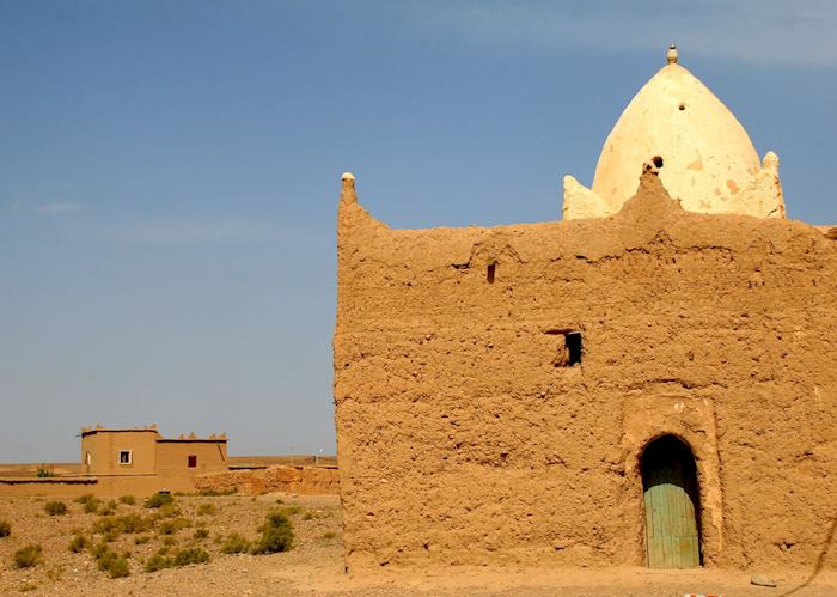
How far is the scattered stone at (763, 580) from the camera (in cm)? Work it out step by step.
Opposite edges: (750, 580), (776, 583)
Physical size ≈ 27.1 cm
Size in the image = √((776 − 750)² + (583 − 580)²) = 26 px
Focal length ≈ 1070 px
Depth = focal length × physical size / size in the image = 1070 × 27.1 / 26 = 1115.3 cm
